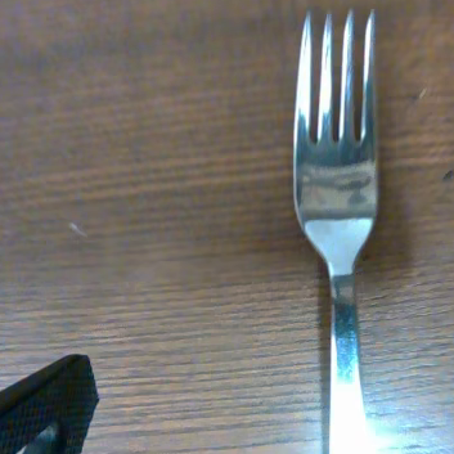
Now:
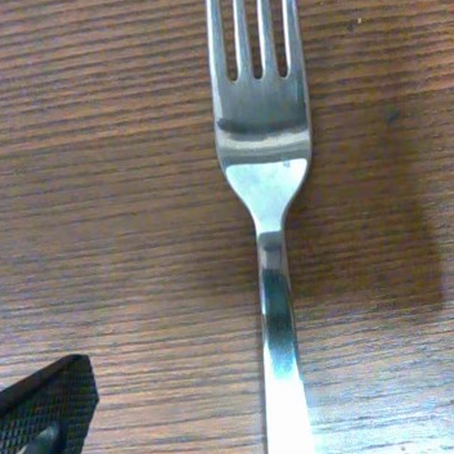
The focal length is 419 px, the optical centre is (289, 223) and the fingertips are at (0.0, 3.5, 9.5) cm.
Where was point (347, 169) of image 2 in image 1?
[408, 223]
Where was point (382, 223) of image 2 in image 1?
[437, 271]
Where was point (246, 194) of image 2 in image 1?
[321, 244]
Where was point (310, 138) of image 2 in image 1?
[377, 196]
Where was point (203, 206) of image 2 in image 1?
[279, 251]
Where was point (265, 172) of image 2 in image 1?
[337, 226]
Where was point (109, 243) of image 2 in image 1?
[191, 280]
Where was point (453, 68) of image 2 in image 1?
out of view
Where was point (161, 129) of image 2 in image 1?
[243, 181]
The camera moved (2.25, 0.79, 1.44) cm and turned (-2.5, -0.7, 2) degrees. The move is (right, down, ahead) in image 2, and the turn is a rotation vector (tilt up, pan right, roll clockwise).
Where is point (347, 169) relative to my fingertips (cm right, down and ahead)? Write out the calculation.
Match in image 1: (408, 223)
Lens distortion: small
Corrected for the turn = (408, 223) rotated by (2.5, 0.7, -2) degrees = (413, 200)
Disparity in x = 413 − 347 = 66 px
Pixels from centre = 413 − 289 = 124 px
Depth = (focal length × move right − pixels from centre × move ahead) / disparity = (419 × 2.25 − 124 × 1.44) / 66 = (942.75 − 178.56) / 66 = 764.19 / 66 = 11.6 cm
Right of the camera = (x − centre x) × depth / focal length = (347 − 289) × 11.6 / 419 = 1.6 cm
Down from the camera = (y − centre y) × depth / focal length = (169 − 223) × 11.6 / 419 = -1.5 cm
From the fingertips = (right, down, depth) − fingertips = (1.6, -1.5, 11.6) − (0.0, 3.5, 9.5) = (1.6, -5.0, 2.1) cm
Is that point where the fingertips would close? no
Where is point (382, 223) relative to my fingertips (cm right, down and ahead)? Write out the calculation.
Match in image 1: (437, 271)
Lens distortion: small
Corrected for the turn = (437, 271) rotated by (2.5, 0.7, -2) degrees = (443, 247)
Disparity in x = 443 − 382 = 61 px
Pixels from centre = 443 − 289 = 154 px
Depth = (focal length × move right − pixels from centre × move ahead) / disparity = (419 × 2.25 − 154 × 1.44) / 61 = (942.75 − 221.76) / 61 = 720.99 / 61 = 11.8 cm
Right of the camera = (x − centre x) × depth / focal length = (382 − 289) × 11.8 / 419 = 2.6 cm
Down from the camera = (y − centre y) × depth / focal length = (223 − 223) × 11.8 / 419 = 0.0 cm
From the fingertips = (right, down, depth) − fingertips = (2.6, 0.0, 11.8) − (0.0, 3.5, 9.5) = (2.6, -3.5, 2.3) cm
Is that point where the fingertips would close? no
